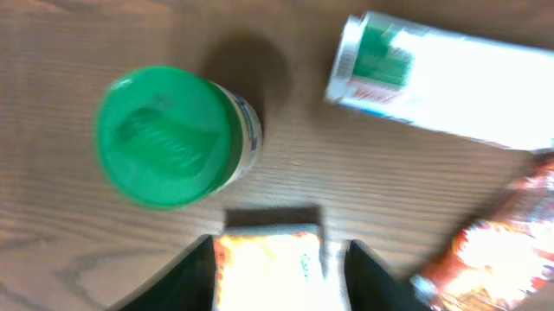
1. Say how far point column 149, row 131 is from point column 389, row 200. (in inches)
6.4 in
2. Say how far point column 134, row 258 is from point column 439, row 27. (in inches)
11.2 in
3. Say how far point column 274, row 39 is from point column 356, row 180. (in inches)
4.6 in
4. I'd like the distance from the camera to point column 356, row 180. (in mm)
203 mm
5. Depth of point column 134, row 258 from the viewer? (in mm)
228 mm
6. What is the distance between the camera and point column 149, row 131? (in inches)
5.0 in
